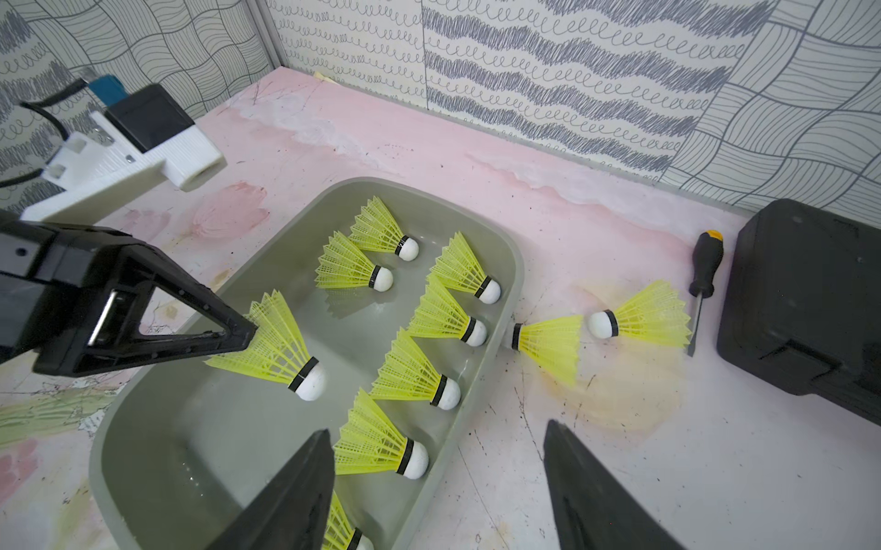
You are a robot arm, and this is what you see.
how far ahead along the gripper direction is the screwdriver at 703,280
About 0.237 m.
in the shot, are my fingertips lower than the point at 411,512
No.
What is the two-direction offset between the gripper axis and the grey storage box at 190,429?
Left 0.232 m and down 0.166 m.
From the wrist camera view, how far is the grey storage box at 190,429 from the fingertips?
About 0.314 m.
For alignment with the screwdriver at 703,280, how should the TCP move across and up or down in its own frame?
Right 0.292 m and down 0.074 m.
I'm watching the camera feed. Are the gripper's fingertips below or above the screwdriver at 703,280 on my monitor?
Below.
